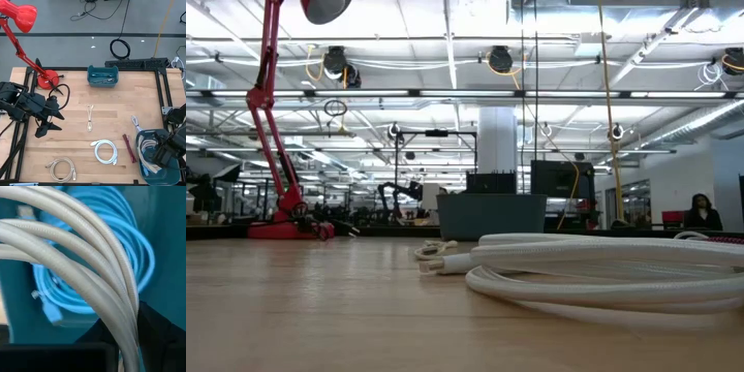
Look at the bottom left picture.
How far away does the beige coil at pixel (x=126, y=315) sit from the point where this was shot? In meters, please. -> 0.08 meters.
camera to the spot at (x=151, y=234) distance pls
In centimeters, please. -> 21 centimeters.
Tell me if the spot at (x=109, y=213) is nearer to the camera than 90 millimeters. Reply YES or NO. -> NO.
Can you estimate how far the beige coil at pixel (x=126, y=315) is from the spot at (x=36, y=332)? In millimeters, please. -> 191 millimeters.
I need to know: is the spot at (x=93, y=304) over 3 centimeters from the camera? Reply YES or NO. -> YES.
